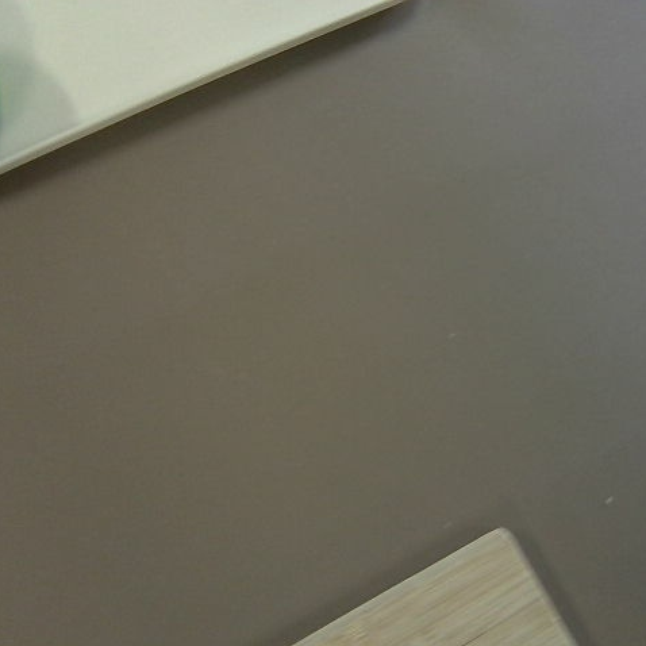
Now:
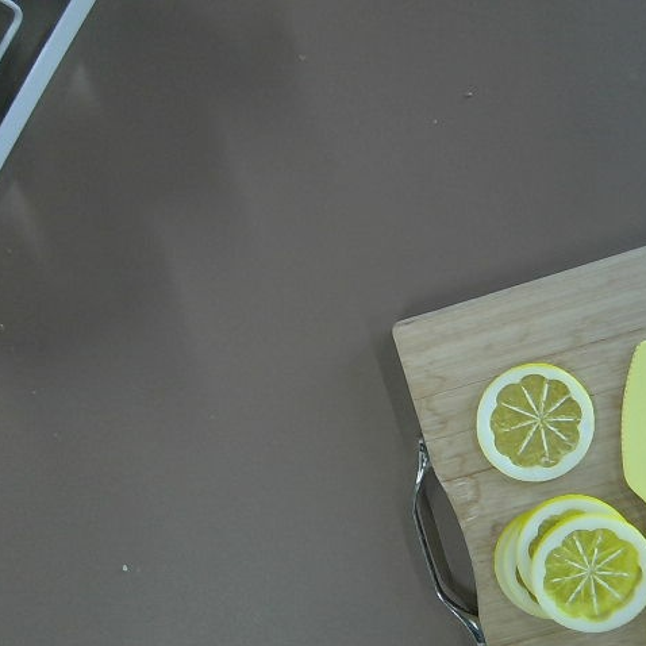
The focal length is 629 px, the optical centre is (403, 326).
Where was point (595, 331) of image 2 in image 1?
out of view
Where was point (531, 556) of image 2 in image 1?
out of view
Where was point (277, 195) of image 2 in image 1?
out of view
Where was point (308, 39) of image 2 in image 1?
out of view
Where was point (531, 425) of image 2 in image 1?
out of view
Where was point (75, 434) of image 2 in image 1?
out of view
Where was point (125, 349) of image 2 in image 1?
out of view
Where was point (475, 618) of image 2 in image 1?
out of view
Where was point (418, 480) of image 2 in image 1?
out of view
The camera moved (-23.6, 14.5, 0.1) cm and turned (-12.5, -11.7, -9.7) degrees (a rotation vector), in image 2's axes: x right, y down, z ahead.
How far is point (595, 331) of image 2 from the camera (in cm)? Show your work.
In image 1: out of view, so can't triangulate
Depth by eye ≈ 31.2 cm
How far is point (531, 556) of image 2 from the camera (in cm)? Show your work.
In image 1: out of view, so can't triangulate
Depth by eye ≈ 29.9 cm
